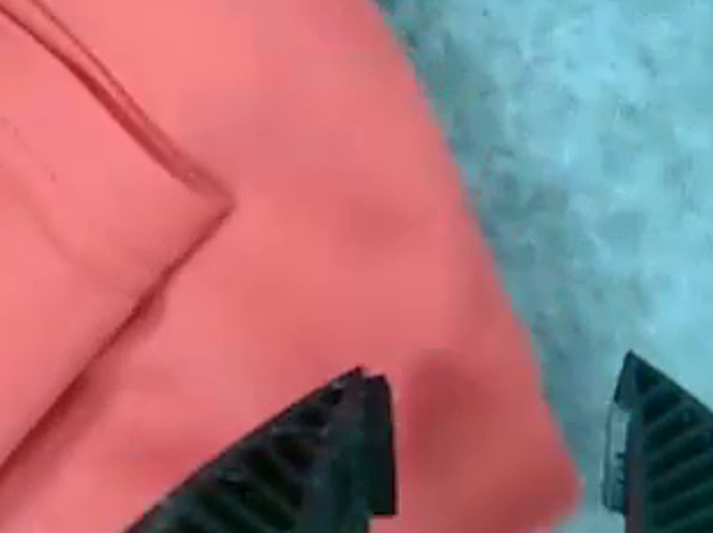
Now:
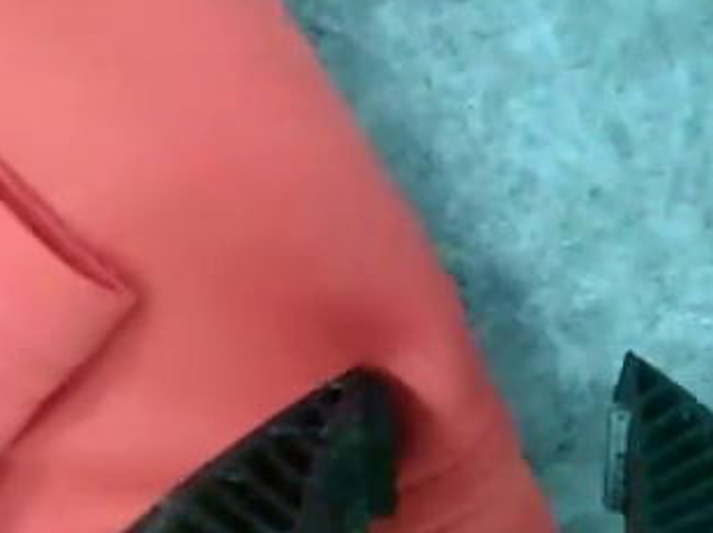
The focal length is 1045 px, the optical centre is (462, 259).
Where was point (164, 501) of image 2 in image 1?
on the gripper
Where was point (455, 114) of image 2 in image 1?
[509, 41]
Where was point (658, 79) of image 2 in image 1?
[681, 9]
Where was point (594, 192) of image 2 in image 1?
[626, 110]
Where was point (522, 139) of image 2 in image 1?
[566, 63]
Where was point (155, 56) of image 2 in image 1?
out of view
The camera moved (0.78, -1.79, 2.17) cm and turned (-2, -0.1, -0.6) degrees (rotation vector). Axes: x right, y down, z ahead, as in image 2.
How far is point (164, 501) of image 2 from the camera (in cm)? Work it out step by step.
Match in image 1: it moves with the camera, so can't triangulate
Depth by eye ≈ 10.4 cm
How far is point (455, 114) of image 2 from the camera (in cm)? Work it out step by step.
Match in image 1: (509, 41)
Lens distortion: small
Without the rotation = (509, 41) rotated by (2, 0.1, 0.6) degrees = (514, 3)
Shift in y = 3 - 114 = -111 px
Pixels from centre = 3 - 259 = -256 px
Depth = (focal length · move down - pixels from centre · move ahead) / shift = (1045 · (-1.79) - (-256) · 2.17) / (-111) = (-1870.55 - (-555.52)) / (-111) = -1315.03 / (-111) = 11.8 cm
